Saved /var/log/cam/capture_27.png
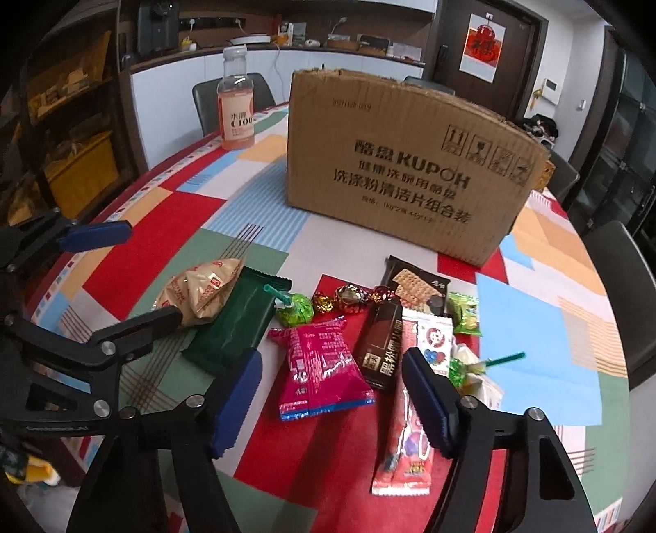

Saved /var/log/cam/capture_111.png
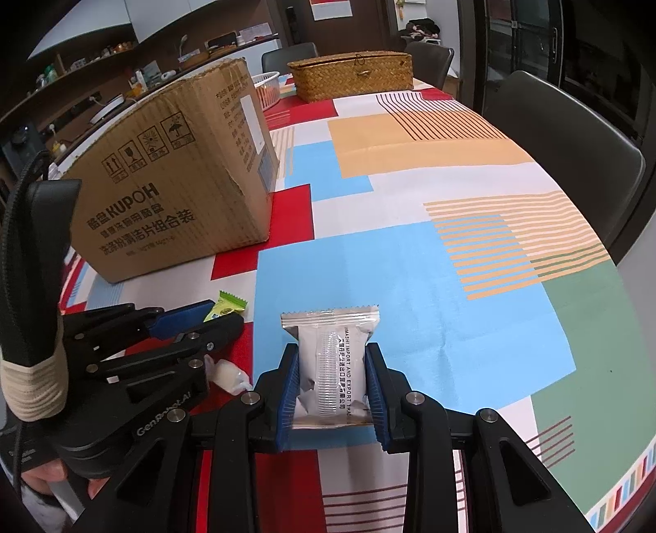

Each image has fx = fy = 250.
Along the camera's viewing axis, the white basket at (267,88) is 42.1 cm out.
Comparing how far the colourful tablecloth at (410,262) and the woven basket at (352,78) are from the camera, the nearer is the colourful tablecloth.
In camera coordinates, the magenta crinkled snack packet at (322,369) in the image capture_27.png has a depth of 14.0 cm.
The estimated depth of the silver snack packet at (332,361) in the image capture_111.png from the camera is 10.0 cm.
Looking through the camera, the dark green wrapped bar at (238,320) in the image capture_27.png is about 17.2 cm away.
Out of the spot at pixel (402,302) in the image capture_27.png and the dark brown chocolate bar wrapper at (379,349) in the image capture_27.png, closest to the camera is the dark brown chocolate bar wrapper at (379,349) in the image capture_27.png.
